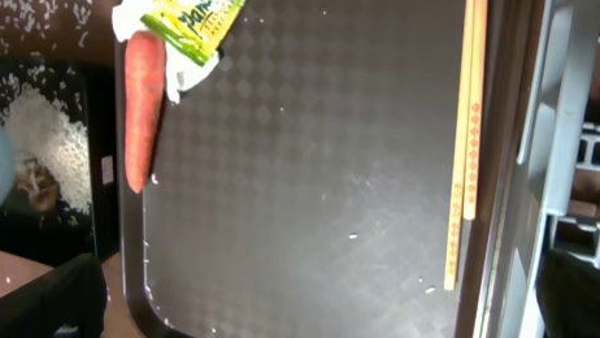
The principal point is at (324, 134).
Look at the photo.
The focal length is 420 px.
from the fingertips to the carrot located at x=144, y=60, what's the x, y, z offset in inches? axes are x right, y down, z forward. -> (-5.3, -3.5, 8.7)
